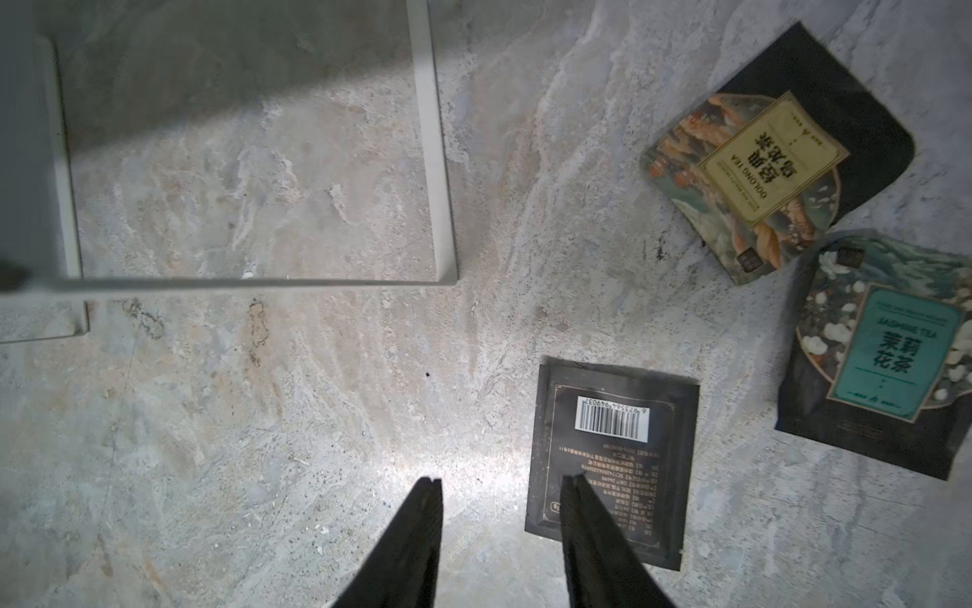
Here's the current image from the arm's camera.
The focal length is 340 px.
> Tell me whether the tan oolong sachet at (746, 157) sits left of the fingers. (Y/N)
N
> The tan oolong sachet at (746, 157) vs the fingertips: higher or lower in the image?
higher
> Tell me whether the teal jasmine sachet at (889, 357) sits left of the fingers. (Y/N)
N
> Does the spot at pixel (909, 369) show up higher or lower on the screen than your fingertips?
higher
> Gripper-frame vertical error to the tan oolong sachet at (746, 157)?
0.072 m up
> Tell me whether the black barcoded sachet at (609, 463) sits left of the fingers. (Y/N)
N
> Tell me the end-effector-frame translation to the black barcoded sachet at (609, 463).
0.059 m to the right; 0.064 m down; 0.063 m forward
